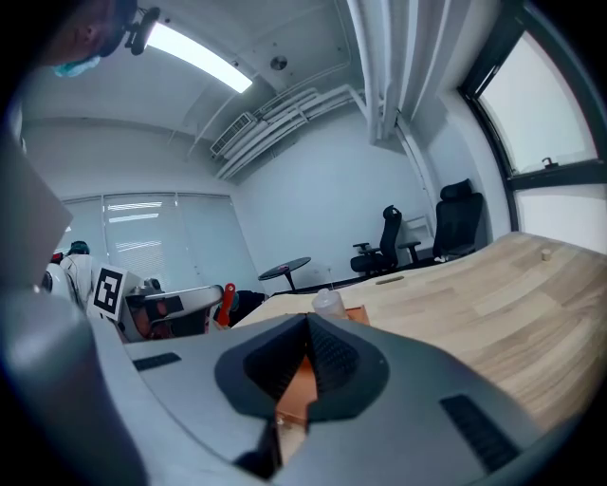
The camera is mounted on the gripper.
What's the length of the vector from the spot at (387, 302) to the spot at (327, 155), in m? Use a full sentence.
Answer: distance from the spot at (387, 302) to the spot at (327, 155) is roughly 2.26 m
What's the length of the vector from the spot at (406, 319) to the spot at (345, 244), in m? Use a full sentence.
Answer: distance from the spot at (406, 319) to the spot at (345, 244) is roughly 1.91 m
What's the length of the vector from the spot at (335, 168) to the spot at (398, 298), in m? Use a full sentence.
Answer: distance from the spot at (335, 168) to the spot at (398, 298) is roughly 2.10 m
Camera-wise, the spot at (345, 244) or the spot at (406, 319), which is closer? Use a full sentence.
Answer: Between the spot at (345, 244) and the spot at (406, 319), the one closer to the camera is the spot at (406, 319).
Compare the spot at (335, 168) with the spot at (398, 298): which one is closer to the camera? Use a full sentence.
Answer: In this photo, of the spot at (335, 168) and the spot at (398, 298), the one closer to the camera is the spot at (398, 298).
Is distance camera to the spot at (327, 155) smaller than 4.7 m?
Answer: yes
Is the spot at (277, 208) or the spot at (387, 302) the nearer one? Use a full sentence.
Answer: Comparing how far the spot at (277, 208) and the spot at (387, 302) are from the camera, the nearer is the spot at (387, 302).
